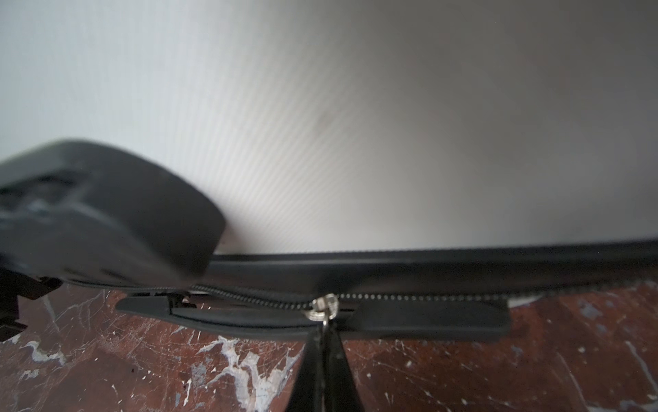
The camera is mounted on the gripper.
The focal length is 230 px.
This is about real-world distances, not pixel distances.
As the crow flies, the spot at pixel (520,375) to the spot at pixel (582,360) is 2.9 centimeters.
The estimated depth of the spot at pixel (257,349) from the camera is 18.4 centimeters.
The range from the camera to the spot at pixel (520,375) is 12.1 centimeters.
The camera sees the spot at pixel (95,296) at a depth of 30.3 centimeters.
